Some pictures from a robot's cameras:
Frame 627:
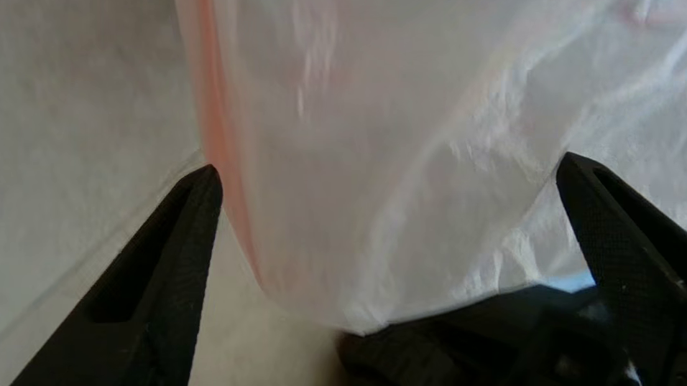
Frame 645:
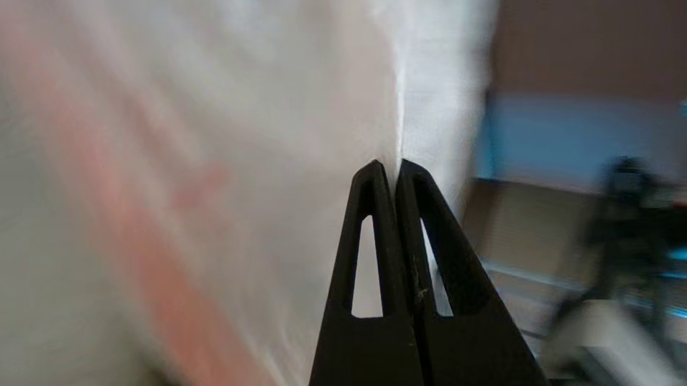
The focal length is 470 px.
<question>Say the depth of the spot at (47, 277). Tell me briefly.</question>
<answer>Estimated at 17.5 inches.</answer>
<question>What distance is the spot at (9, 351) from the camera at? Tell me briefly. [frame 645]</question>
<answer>Estimated at 16.8 inches.</answer>
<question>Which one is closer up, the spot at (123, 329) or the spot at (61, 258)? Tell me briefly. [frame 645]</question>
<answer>The spot at (61, 258).</answer>
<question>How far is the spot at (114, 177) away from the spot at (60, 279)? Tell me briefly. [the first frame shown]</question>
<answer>Close to 2.9 inches.</answer>
